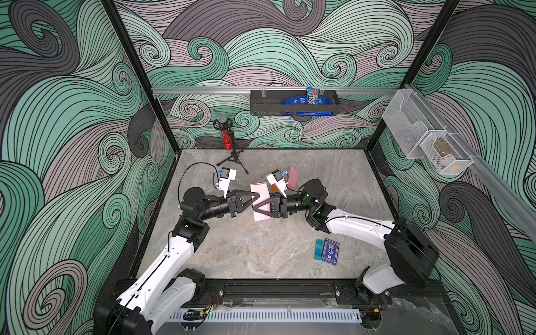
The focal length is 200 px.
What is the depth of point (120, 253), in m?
0.795
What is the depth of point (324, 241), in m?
0.863
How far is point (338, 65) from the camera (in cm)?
90.2
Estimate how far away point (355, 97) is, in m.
1.023
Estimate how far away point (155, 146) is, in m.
1.043
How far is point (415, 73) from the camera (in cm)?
89.2
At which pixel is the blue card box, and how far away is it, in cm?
(331, 248), 83.9 cm
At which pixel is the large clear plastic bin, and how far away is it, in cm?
(408, 121), 80.1 cm
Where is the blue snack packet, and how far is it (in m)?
(312, 97), 0.917 m
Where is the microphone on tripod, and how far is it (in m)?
(222, 122), 1.016 m
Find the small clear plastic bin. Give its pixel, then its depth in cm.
(444, 153), 67.1 cm
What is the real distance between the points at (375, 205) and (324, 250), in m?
0.370
